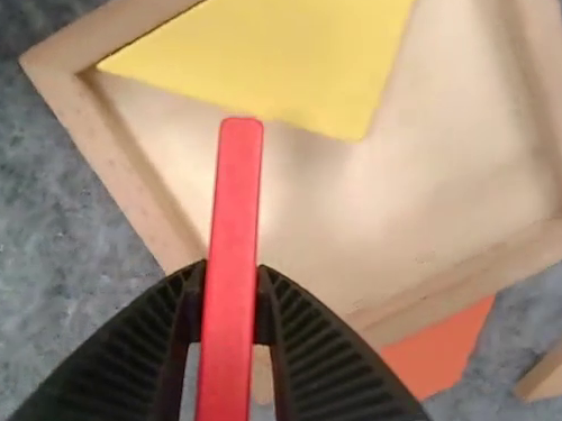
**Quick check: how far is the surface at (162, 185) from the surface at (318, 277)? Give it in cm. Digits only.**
5.7

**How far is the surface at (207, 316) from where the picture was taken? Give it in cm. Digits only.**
10.5

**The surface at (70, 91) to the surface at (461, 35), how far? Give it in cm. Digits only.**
10.2

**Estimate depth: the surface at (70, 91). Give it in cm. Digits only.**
12.4

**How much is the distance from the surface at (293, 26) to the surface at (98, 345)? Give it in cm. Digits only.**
8.6

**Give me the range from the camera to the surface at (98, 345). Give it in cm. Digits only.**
9.4

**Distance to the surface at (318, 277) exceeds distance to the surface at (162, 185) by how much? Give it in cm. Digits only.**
2.2

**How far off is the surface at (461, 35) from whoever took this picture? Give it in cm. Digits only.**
13.7

